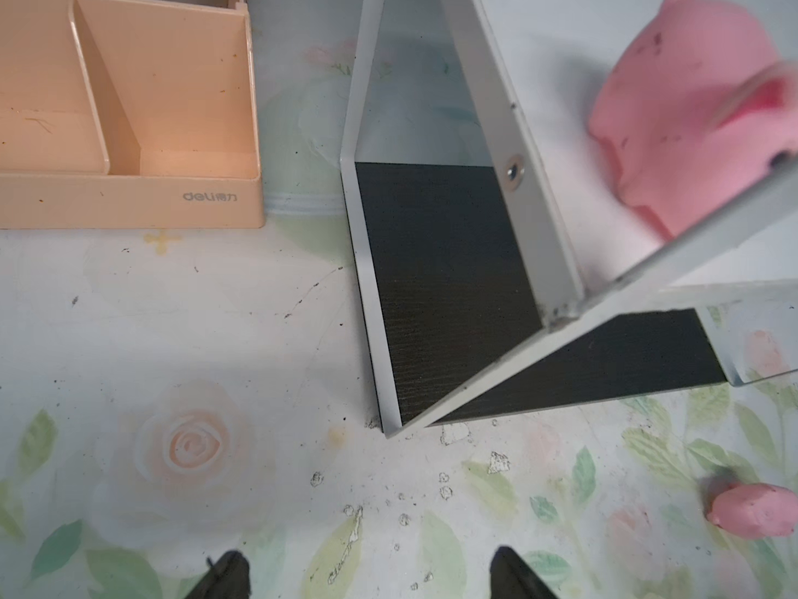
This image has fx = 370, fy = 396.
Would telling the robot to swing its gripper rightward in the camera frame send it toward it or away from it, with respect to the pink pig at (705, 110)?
toward it
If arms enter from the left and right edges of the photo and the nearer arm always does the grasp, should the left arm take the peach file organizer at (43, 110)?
yes
